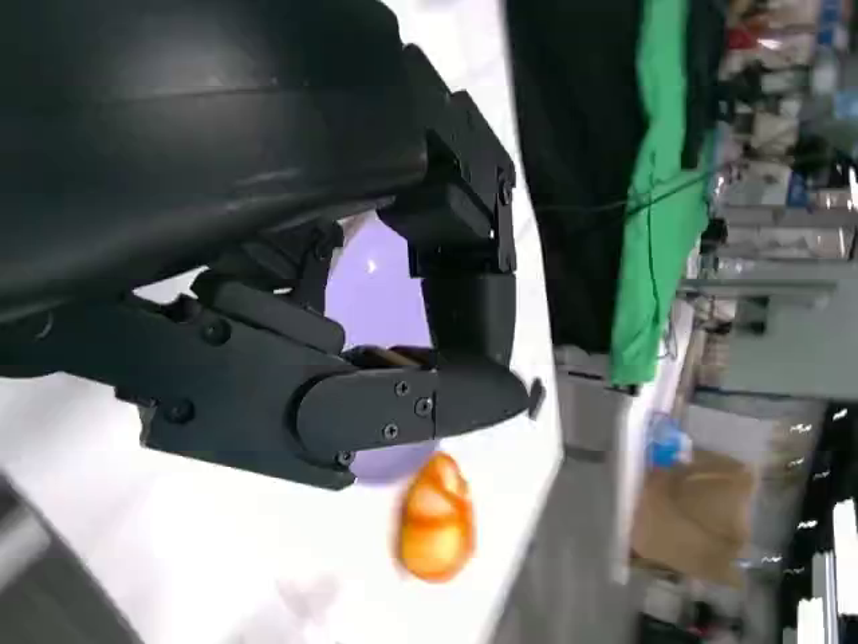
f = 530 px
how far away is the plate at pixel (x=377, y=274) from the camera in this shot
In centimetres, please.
Looks like 37 cm.
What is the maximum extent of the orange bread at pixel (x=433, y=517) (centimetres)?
It's about 10 cm long.
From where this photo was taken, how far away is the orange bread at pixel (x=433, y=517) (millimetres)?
427 mm.
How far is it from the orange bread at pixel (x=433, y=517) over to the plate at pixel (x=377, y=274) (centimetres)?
They're about 20 cm apart.
